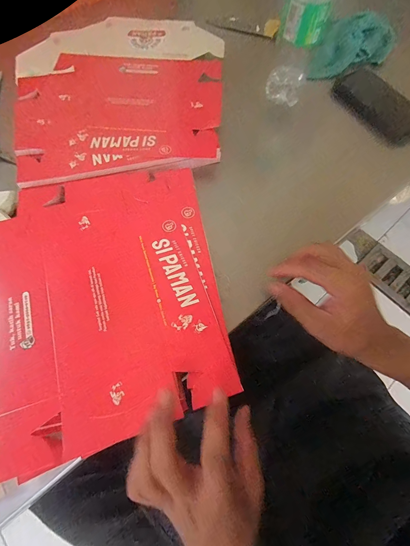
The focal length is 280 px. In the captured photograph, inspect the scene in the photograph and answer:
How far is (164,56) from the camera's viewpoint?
1.600ft

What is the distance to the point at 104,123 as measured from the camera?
41.4 cm

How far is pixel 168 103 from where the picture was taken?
0.438 m

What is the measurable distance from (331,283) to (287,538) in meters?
0.307

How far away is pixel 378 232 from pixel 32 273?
1.517 meters

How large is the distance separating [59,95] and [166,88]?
0.167 metres

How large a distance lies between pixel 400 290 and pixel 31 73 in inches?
59.08

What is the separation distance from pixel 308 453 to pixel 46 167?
0.532 metres

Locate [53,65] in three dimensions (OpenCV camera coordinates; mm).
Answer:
(-255, -349, 467)

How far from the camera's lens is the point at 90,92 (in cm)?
44.3

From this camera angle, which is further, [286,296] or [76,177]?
[76,177]

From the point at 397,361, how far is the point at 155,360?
25.3 cm

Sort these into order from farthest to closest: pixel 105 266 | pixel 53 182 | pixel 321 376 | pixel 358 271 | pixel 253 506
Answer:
pixel 321 376 > pixel 53 182 > pixel 105 266 > pixel 358 271 > pixel 253 506

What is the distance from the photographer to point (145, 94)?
44.5cm

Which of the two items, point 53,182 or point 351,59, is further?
point 351,59

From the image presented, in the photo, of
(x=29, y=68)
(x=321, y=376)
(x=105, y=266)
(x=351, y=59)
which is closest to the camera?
(x=105, y=266)

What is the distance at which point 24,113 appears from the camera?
1.366ft

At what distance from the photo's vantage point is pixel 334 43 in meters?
0.515

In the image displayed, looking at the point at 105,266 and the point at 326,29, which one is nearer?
the point at 105,266

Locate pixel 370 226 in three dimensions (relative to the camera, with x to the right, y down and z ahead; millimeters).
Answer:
(825, -230, 1387)

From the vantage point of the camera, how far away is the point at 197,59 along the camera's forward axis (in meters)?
0.485

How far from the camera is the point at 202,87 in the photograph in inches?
17.75

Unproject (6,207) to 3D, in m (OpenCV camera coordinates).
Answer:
(-0.255, -0.085, 0.355)
